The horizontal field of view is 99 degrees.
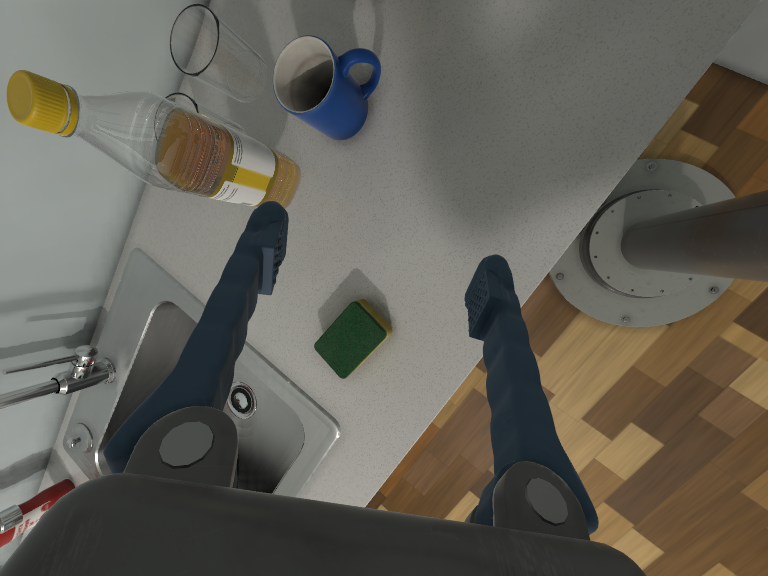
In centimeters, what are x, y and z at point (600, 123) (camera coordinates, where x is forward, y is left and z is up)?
(34.3, -22.8, 17.3)

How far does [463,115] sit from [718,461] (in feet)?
4.75

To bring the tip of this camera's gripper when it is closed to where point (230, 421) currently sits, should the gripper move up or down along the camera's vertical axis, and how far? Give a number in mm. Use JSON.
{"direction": "down", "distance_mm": 45}

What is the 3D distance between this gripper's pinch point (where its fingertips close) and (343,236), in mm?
291

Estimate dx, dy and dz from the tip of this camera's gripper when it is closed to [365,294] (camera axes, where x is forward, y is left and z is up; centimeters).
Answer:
(27.7, 2.5, -2.6)

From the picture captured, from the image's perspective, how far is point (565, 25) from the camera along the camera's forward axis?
34.5cm

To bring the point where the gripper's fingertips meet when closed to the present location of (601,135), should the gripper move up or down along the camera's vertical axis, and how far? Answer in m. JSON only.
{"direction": "up", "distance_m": 0.144}

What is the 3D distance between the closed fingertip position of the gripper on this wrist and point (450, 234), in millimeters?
250

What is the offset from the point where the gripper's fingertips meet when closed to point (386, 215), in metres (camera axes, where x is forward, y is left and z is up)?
(0.256, -0.004, 0.079)

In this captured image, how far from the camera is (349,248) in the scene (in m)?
0.46

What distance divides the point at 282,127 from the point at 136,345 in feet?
1.62

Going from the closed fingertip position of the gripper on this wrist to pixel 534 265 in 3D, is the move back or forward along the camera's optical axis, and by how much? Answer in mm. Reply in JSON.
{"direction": "forward", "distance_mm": 202}

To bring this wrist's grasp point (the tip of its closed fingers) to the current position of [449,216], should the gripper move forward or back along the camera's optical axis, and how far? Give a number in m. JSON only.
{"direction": "forward", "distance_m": 0.229}

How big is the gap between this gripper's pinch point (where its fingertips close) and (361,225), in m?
0.28

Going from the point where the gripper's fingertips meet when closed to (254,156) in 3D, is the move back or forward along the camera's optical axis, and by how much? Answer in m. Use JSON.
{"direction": "forward", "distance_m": 0.199}

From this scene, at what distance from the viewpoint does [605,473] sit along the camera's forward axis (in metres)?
1.19

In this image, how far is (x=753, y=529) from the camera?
106.2 centimetres

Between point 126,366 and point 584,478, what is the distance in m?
1.49

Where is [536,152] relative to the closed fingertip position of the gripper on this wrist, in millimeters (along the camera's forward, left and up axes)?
(190, -172, 135)

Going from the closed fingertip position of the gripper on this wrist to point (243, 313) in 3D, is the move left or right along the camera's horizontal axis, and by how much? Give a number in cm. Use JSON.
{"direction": "left", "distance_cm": 4.5}
